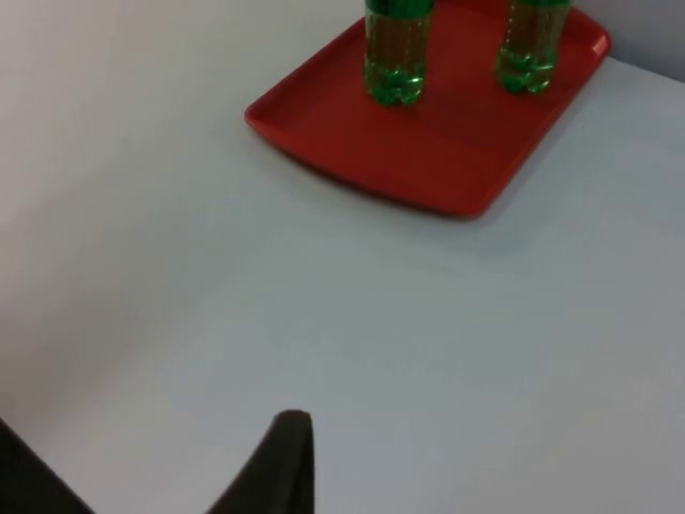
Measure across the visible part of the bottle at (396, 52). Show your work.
Real size ≈ 5.7 cm
Endpoints: (366, 51), (426, 53)
Apparent size = √((426 - 366)² + (53 - 51)²) = 60 px
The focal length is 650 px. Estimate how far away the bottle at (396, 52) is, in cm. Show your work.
Distance = focal length · real size / apparent size = 650 · 5.7 / 60 = 61.8 cm
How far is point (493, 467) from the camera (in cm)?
40.9
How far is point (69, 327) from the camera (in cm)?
48.1
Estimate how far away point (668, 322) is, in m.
0.481
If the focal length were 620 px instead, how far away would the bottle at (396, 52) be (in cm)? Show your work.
Distance = focal length · real size / apparent size = 620 · 5.7 / 60 = 58.9 cm
